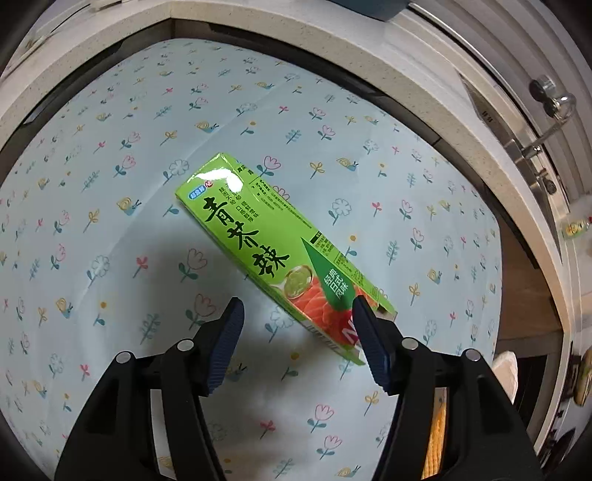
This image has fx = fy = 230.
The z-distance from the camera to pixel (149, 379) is 60 millimetres.
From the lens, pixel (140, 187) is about 143 millimetres away.
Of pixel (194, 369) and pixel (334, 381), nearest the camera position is pixel (194, 369).
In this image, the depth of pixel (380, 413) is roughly 133 millimetres.
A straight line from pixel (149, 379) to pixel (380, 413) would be 166 millimetres long.
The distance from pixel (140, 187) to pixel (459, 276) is 316 millimetres.
